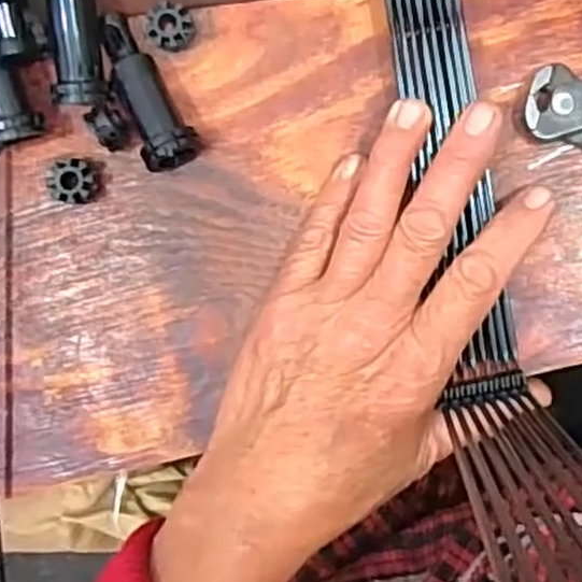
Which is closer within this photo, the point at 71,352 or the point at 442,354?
the point at 442,354

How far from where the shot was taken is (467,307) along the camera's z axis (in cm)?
29.5

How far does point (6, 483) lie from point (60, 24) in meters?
0.190

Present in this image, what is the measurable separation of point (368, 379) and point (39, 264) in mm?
150

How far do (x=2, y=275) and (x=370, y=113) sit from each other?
6.64 inches

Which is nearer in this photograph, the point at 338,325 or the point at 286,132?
the point at 338,325

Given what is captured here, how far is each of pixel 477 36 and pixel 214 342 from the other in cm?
16.8

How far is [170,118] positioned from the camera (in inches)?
12.56

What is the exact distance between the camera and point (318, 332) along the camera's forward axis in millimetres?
301

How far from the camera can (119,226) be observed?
0.338 m

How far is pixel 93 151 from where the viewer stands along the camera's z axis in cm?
33.9

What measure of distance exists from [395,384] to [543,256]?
0.275ft

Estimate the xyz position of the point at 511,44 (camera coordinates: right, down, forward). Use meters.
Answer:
(0.092, -0.102, 0.314)

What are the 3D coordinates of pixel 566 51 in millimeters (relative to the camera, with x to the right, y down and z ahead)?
(114, -99, 311)

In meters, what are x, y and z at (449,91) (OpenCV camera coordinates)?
(0.063, -0.079, 0.304)

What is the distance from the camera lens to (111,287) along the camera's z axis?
341mm

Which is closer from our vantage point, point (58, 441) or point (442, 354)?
point (442, 354)

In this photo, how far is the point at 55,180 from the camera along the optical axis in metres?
0.328

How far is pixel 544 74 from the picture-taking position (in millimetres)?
300

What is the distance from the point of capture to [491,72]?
31.5 centimetres

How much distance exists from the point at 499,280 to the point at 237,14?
0.155m
